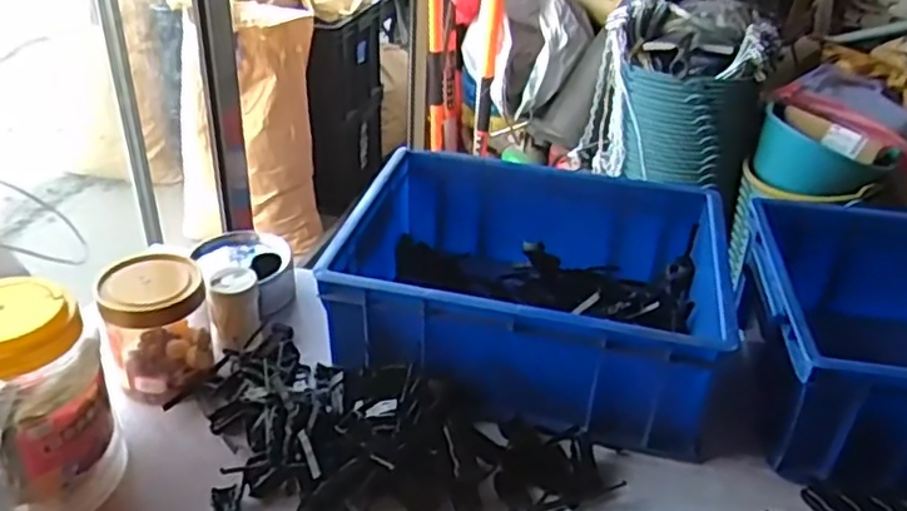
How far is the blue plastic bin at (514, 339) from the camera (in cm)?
72.5
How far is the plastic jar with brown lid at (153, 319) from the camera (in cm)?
66.0
